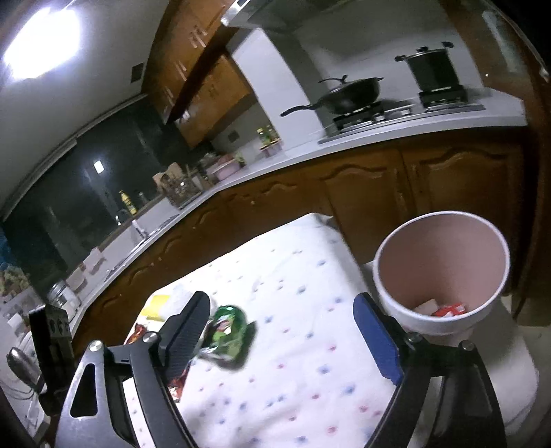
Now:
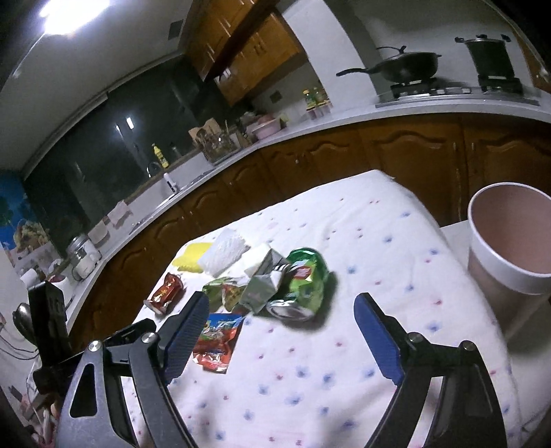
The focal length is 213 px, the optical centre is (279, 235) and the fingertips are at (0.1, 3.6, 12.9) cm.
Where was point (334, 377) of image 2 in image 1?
[247, 405]
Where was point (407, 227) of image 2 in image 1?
[320, 277]
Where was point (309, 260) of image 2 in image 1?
[230, 314]
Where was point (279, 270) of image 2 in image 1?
[208, 323]
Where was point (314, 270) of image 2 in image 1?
[233, 323]
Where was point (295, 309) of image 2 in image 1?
[218, 355]
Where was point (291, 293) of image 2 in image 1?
[214, 343]
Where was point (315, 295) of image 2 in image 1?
[232, 344]
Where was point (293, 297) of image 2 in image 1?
[215, 345]
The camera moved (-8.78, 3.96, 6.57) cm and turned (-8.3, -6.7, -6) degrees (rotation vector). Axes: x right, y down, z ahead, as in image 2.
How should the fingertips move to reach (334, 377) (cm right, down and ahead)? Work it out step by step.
In image 1: (247, 405)
Lens distortion: too large to triangulate
Depth by eye: about 16.5 cm
Right of the camera: about 5.3 cm
Down from the camera: about 13.6 cm
Offset = (right, down, depth) - fingertips = (5.3, 13.6, 16.5) - (0.1, 3.6, 12.9) = (5.2, 10.0, 3.6) cm
Is that point where the fingertips would close? no
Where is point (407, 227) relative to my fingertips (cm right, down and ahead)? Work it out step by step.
In image 1: (320, 277)
Lens distortion: too large to triangulate
Depth by eye: about 27.5 cm
Right of the camera: about 19.0 cm
Down from the camera: about -1.1 cm
Offset = (right, down, depth) - fingertips = (19.0, -1.1, 27.5) - (0.1, 3.6, 12.9) = (18.9, -4.7, 14.6) cm
Is that point where the fingertips would close? no
